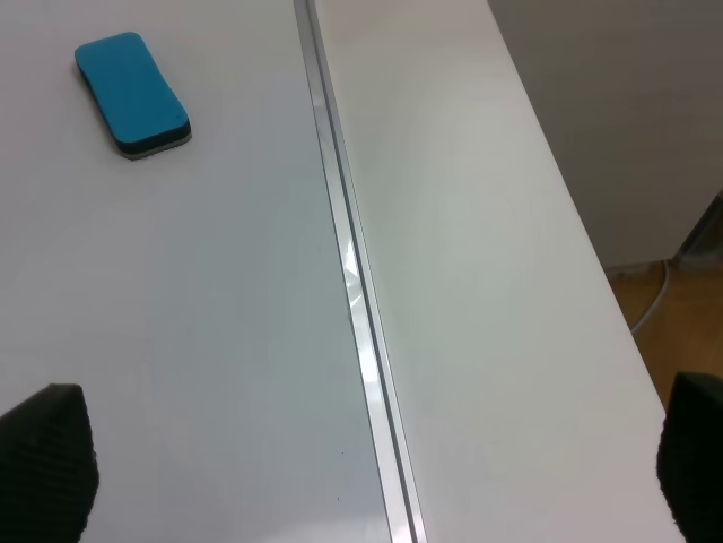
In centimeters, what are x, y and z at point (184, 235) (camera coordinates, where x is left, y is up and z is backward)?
(12.5, 2.9, -49.1)

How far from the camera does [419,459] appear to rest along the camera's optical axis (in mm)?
399

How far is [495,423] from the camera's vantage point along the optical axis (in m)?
0.41

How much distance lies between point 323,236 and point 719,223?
1.03m

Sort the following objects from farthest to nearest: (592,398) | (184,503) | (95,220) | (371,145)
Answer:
1. (371,145)
2. (95,220)
3. (592,398)
4. (184,503)

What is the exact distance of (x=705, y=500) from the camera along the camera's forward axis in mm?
108

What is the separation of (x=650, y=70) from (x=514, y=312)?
1.840 feet

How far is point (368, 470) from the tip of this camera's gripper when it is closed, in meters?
0.28

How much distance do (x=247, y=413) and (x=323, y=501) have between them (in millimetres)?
70

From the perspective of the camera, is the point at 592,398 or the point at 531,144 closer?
the point at 592,398

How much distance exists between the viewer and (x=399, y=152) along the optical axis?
1.853ft

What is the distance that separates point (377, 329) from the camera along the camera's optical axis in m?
0.45

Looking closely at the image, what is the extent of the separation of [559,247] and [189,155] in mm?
294

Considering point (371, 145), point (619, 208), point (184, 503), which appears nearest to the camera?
point (184, 503)

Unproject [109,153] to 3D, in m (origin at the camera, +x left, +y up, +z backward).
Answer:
(0.194, 0.095, -0.534)

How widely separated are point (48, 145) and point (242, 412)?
27.8 centimetres

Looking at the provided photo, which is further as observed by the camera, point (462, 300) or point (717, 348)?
point (717, 348)

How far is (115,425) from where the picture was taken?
40.1 centimetres

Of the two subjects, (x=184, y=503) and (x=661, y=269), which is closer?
(x=184, y=503)

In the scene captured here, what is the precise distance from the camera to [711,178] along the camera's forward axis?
1106 mm

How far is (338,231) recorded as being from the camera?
0.50 meters

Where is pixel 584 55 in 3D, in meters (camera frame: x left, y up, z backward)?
(-0.271, 0.263, -0.824)

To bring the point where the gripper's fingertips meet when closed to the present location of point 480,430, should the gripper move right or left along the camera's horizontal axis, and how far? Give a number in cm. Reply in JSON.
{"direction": "right", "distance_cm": 6.9}

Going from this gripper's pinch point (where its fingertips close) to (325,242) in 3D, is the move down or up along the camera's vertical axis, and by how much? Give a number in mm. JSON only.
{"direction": "up", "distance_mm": 55}

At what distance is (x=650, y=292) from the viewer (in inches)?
54.61

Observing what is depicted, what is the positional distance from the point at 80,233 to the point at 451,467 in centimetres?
30.0

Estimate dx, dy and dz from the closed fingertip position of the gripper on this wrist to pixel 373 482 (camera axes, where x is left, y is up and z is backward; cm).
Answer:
(-0.4, -8.6, -26.8)
